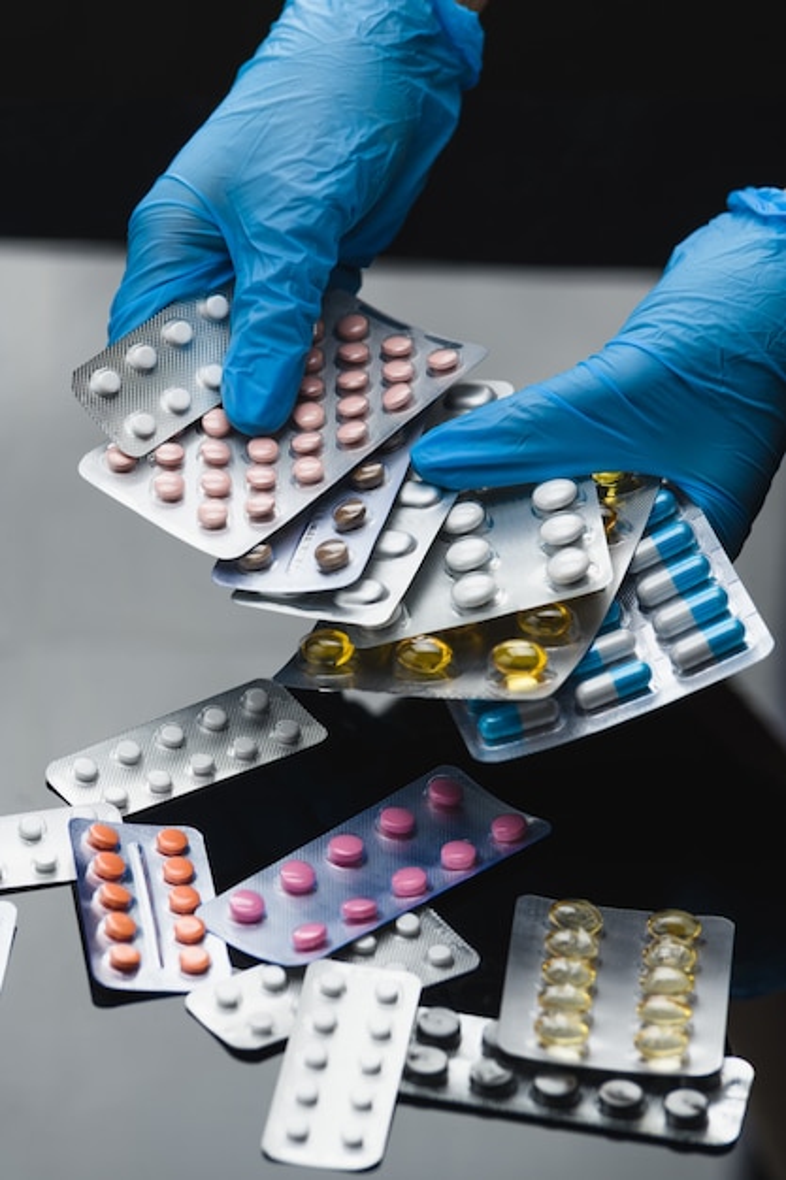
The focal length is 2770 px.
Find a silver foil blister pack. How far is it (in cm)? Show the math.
Pixel: (187, 749)
Opposite edges: (53, 788), (308, 713)
Apparent size = sqrt((308 - 53)^2 + (788 - 713)^2) = 266 px
Real size: about 8.8 cm
Depth = focal length * real size / apparent size = 2770 * 8.8 / 266 = 91.6 cm
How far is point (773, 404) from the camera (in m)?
0.96
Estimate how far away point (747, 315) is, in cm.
95.5
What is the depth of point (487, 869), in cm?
88.6
